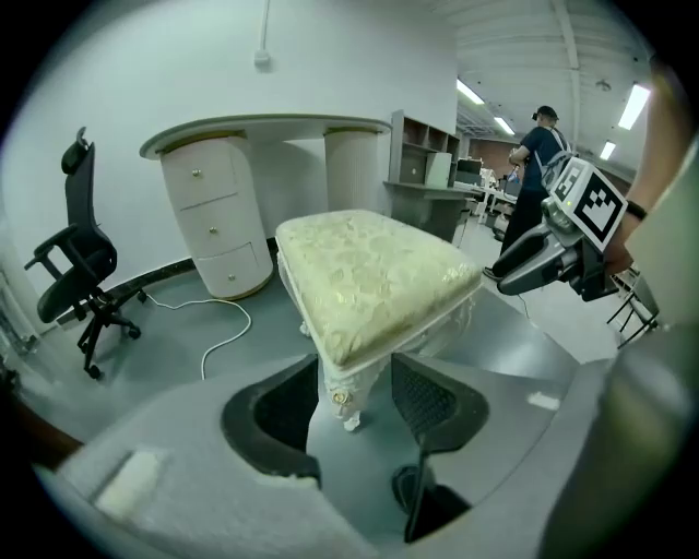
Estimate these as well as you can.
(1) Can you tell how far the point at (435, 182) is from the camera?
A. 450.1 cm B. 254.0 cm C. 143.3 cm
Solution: C
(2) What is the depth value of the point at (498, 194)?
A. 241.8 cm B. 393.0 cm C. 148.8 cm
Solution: A
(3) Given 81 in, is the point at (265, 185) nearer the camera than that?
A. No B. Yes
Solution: B
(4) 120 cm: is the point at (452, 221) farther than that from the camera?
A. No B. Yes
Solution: B
